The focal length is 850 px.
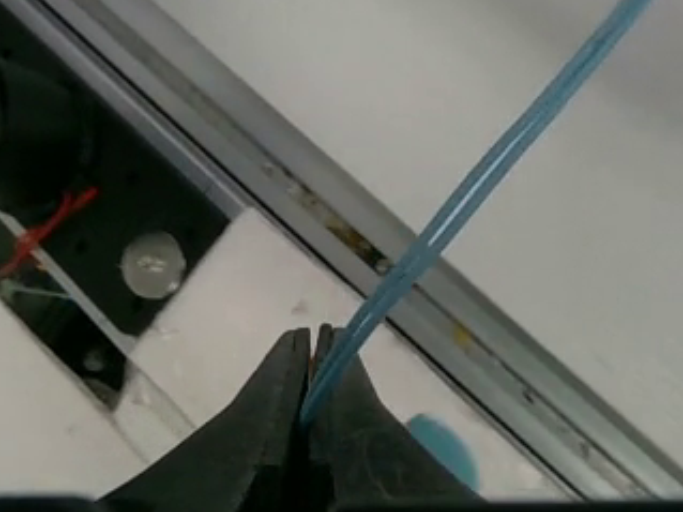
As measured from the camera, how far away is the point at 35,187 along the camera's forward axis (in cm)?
36.8

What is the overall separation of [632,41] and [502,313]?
114 millimetres

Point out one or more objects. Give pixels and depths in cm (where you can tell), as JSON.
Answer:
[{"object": "doubled cable", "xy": [579, 63]}, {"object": "metal rail", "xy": [300, 183], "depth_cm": 36.1}]

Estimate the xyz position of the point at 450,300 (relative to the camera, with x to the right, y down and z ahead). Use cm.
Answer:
(4.3, 1.8, 33.4)

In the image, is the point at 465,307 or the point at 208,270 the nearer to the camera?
the point at 465,307

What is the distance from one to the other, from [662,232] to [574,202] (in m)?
0.034

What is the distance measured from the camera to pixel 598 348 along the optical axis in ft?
1.028

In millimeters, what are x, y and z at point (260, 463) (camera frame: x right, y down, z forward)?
(-8, 21, 87)

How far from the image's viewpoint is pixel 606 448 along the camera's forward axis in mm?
310

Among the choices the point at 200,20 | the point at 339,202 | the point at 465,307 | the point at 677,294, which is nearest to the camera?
the point at 677,294

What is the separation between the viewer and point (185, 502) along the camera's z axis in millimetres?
77

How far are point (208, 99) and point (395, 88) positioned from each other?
0.088 meters

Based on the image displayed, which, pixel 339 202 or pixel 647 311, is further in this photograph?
pixel 339 202

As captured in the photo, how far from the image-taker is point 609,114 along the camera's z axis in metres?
0.318

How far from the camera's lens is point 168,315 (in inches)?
14.62

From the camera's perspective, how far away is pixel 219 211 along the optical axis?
0.369 metres

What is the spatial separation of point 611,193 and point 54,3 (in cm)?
28.1

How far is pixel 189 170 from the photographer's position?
0.376 metres
